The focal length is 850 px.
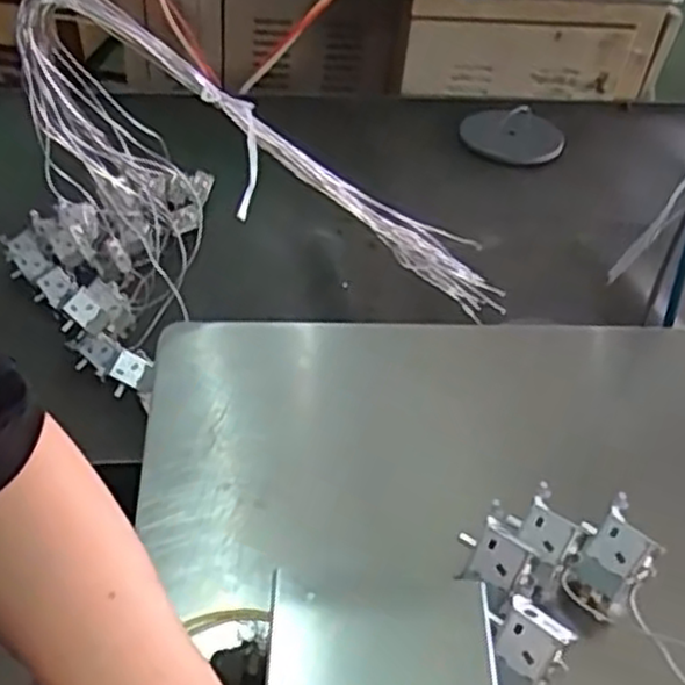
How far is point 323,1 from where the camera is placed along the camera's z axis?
1.22 m

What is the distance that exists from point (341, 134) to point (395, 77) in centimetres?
11.6

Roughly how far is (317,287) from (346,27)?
1.452 feet

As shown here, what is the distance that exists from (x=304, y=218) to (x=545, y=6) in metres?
0.50

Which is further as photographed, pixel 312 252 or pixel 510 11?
pixel 510 11

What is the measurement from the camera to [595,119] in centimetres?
131.5

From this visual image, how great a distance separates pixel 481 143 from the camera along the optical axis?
1.27m

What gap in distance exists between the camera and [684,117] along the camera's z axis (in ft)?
4.49

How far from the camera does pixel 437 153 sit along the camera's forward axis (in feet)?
4.11

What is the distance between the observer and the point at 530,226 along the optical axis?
1.13 meters

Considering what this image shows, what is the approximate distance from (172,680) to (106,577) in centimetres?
5.1

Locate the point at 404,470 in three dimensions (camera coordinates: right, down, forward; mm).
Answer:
(56, 116, 777)

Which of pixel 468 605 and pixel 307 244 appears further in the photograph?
pixel 307 244

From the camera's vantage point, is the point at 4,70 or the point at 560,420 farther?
the point at 4,70

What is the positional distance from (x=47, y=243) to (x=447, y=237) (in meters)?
0.46

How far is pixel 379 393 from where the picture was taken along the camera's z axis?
2.492 ft

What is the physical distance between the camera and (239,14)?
1.33 meters

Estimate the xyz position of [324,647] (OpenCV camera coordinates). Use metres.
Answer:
(-0.017, 0.289, 0.809)

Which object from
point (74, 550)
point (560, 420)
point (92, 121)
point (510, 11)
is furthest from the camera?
point (510, 11)

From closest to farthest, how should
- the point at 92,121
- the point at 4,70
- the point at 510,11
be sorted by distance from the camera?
the point at 92,121
the point at 510,11
the point at 4,70

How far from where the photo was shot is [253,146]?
800 millimetres

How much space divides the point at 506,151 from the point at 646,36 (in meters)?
0.30

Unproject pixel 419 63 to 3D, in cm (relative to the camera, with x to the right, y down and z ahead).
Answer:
(11.3, -40.9, 125.7)
